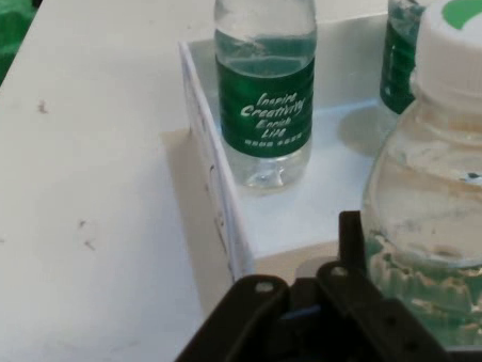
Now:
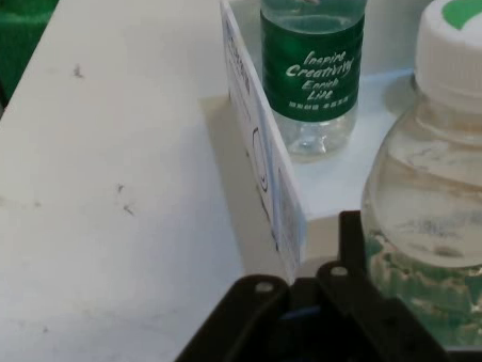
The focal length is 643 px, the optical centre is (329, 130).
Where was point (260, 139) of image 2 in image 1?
[216, 176]
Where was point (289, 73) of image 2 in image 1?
[244, 113]
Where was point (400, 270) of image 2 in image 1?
moved
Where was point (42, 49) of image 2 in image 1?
[7, 85]
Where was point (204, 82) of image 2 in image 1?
[166, 117]
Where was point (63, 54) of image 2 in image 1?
[28, 90]
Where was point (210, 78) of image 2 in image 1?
[172, 112]
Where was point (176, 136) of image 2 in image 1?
[138, 170]
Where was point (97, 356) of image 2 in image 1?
out of view
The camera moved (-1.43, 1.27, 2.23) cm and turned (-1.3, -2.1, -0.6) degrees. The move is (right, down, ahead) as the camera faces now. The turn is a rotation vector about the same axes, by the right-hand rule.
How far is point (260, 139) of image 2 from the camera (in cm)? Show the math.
Same point in image 1: (216, 176)
Lens distortion: small
Without the rotation = (216, 176) rotated by (1.3, 2.1, 0.6) degrees = (240, 160)
Shift in y = 160 - 139 = 21 px
Pixels from centre = 160 - 130 = 30 px
Depth = (focal length · move down - pixels from centre · move ahead) / shift = (643 · 1.27 - 30 · 2.23) / 21 = (816.61 - 66.9) / 21 = 749.71 / 21 = 35.7 cm
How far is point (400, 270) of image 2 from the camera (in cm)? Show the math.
Same point in image 1: it moved, so can't triangulate
Depth by eye ≈ 15.6 cm
